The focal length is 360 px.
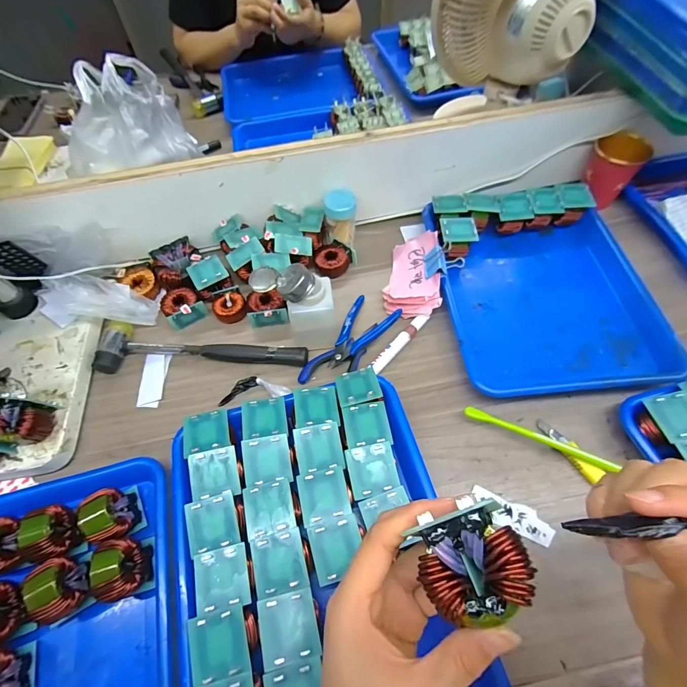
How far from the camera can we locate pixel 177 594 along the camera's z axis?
0.998 feet

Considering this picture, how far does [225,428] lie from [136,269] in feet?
0.992

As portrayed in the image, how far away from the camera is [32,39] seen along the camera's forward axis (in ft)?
4.633

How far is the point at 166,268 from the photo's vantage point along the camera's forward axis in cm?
51.3

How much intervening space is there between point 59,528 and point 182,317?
26.6cm

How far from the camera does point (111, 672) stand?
30.0cm

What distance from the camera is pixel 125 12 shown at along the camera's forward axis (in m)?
1.490

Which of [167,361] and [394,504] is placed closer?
[394,504]

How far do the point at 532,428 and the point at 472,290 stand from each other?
0.202 meters

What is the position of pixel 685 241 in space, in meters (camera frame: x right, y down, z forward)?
(0.477, -0.140, 0.529)

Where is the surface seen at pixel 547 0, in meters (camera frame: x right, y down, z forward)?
(0.252, -0.421, 0.481)

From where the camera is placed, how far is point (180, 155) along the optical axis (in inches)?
23.35

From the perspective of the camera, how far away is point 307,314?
0.409m

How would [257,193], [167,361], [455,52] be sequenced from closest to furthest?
[167,361], [257,193], [455,52]

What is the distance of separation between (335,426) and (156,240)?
0.383 m

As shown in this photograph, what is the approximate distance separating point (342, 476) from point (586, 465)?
9.92 inches

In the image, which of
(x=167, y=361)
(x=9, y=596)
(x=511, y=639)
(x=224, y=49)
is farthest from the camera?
(x=224, y=49)

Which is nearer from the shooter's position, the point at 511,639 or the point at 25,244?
the point at 511,639

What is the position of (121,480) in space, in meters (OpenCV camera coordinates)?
(-0.235, 0.146, 0.372)

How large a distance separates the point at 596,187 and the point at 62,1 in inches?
77.29

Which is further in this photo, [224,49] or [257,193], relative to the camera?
[224,49]

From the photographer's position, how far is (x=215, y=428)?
0.367 meters

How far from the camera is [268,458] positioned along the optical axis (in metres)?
0.348
